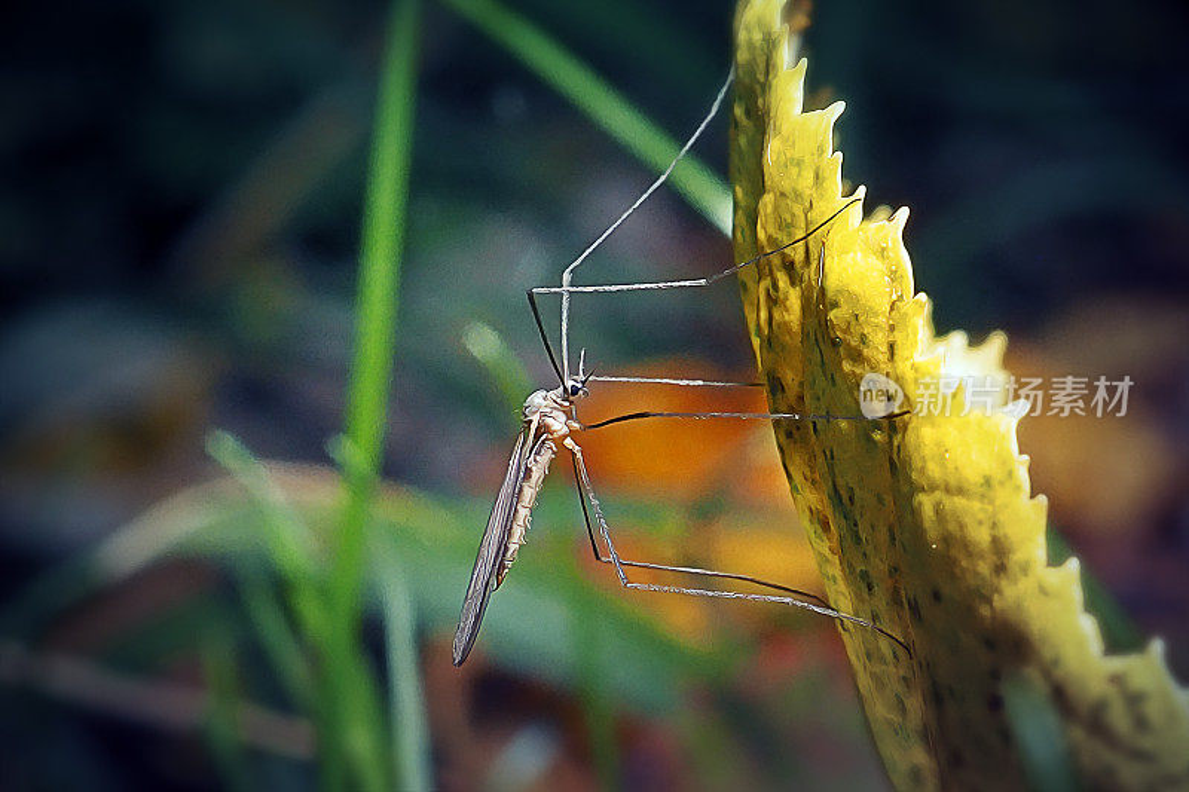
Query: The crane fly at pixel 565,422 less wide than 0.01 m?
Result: no
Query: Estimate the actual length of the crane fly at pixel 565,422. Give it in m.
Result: Approximately 0.043 m.
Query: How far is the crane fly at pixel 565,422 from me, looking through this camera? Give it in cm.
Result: Depth: 11.4 cm.
